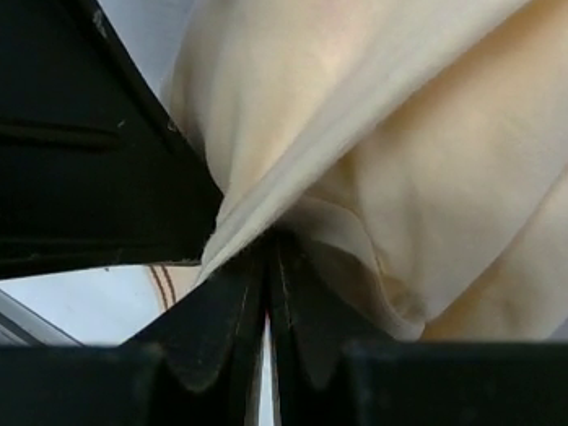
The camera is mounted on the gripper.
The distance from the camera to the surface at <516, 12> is 110 millimeters.
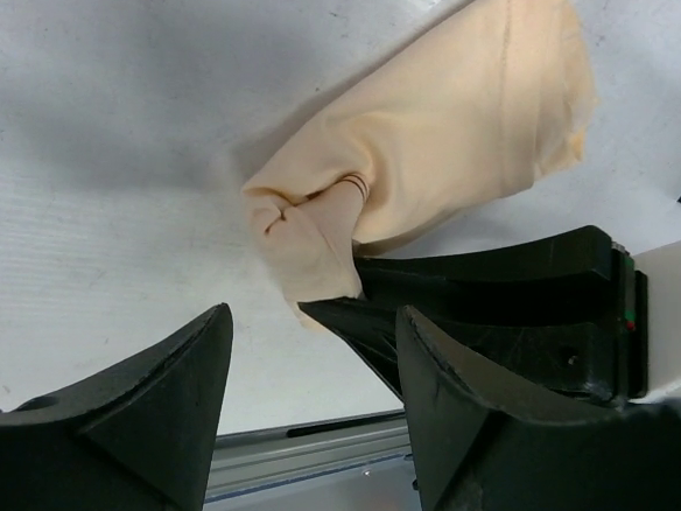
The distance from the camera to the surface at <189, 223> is 188 millimeters.
